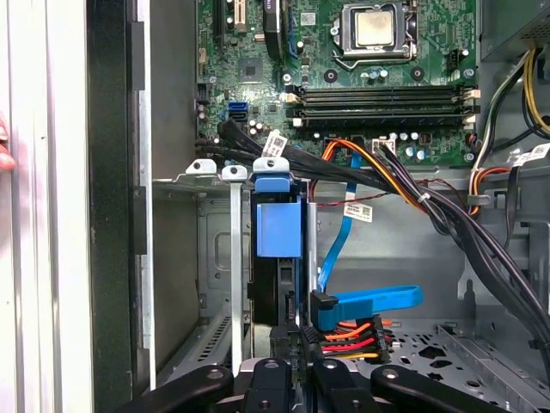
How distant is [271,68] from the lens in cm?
30.5

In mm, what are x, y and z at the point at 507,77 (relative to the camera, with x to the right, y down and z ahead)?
(198, -113, 284)

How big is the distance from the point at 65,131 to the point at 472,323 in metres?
0.434

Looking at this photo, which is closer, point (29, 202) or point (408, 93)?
point (408, 93)

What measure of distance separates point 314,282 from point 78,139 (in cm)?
29.1

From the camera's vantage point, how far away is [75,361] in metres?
0.343

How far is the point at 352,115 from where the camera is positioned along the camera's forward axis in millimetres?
289

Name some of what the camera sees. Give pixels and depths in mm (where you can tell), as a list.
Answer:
- disk (280, 228): 166 mm
- blue flat cable (369, 301)
- green motherboard (360, 86): 300 mm

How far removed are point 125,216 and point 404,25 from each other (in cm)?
28.1

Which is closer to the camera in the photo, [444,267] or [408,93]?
[408,93]

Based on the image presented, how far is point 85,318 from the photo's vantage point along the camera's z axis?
0.342 metres

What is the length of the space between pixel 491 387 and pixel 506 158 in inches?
7.63

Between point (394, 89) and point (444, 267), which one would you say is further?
point (444, 267)

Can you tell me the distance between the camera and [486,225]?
0.858ft

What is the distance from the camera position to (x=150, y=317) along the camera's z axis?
16.0cm

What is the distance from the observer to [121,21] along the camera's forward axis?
152mm

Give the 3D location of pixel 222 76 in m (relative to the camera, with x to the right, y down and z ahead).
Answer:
(-0.046, -0.123, 0.308)

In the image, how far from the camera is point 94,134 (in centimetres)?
15.4
